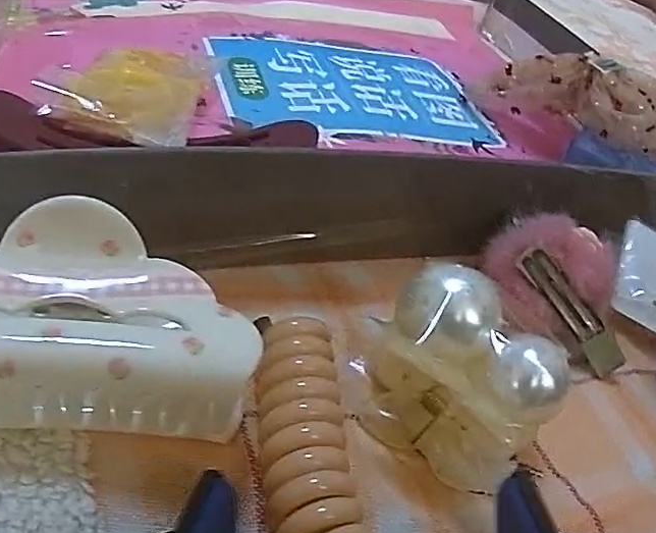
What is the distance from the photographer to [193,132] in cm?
21.6

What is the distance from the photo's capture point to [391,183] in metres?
0.169

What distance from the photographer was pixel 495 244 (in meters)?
0.177

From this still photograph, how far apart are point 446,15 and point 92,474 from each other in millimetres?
358

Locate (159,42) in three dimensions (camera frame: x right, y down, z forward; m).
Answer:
(-0.076, -0.102, 0.263)

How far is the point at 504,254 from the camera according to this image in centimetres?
17.0

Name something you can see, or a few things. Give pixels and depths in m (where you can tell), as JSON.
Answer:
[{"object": "brown box", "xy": [260, 192], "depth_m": 0.156}, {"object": "pearl clip", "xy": [465, 360], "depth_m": 0.123}, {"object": "beige spiral hair tie", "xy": [313, 442]}, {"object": "pink fuzzy clip", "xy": [541, 269], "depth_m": 0.164}]

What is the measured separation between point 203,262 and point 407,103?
144 mm

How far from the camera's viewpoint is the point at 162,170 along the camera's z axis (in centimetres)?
14.1

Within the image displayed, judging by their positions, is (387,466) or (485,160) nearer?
(387,466)

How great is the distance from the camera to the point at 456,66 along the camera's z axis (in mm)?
330

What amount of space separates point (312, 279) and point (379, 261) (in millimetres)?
25

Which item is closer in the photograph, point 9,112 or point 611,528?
point 611,528

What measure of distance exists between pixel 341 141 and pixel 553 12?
0.379 metres

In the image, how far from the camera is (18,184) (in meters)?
0.130

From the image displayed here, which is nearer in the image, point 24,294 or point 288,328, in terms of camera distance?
point 24,294

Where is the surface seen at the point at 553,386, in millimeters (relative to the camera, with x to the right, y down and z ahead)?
(48, 25, 125)

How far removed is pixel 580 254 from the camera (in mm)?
163
